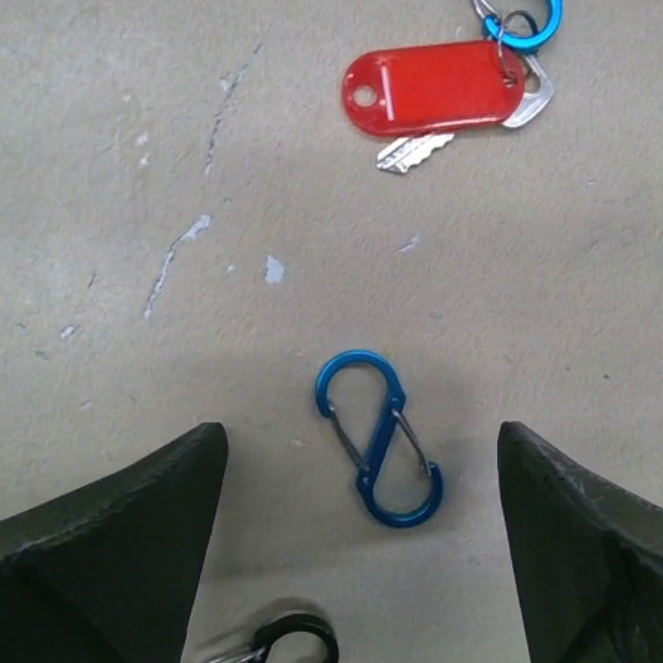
Q: relative to the red-tagged key near (439, 87), is the blue clip near (371, 463) down or up in the photo
A: down
Q: Considering the gripper fingers open to 1 cm, is the red-tagged key near (439, 87) too wide to fit between them?
A: yes
Q: Toward which side of the image, left or right, must the red-tagged key near (439, 87) move to be horizontally centred?
A: left
